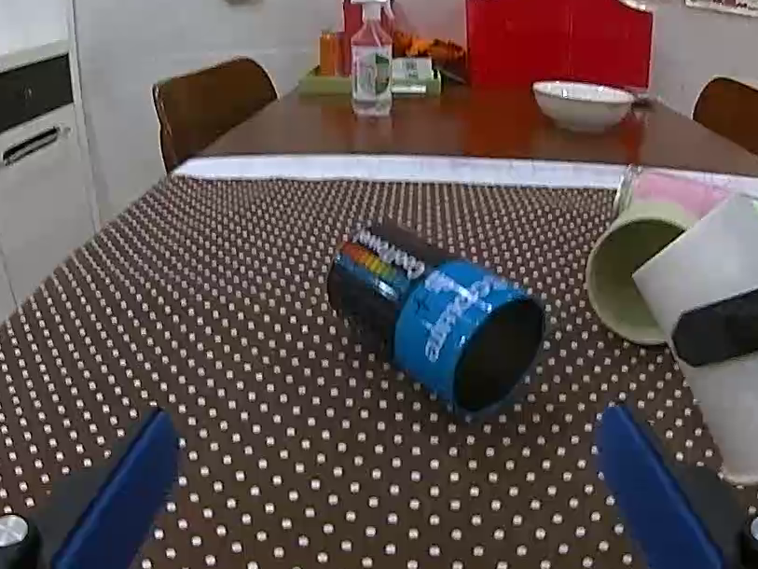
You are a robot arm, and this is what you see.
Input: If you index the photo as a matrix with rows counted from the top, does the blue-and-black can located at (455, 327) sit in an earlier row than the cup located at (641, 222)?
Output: No.
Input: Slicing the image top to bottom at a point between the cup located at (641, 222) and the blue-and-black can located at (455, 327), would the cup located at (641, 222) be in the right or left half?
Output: Right.
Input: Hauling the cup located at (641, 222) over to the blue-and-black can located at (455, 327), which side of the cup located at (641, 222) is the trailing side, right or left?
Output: Right.
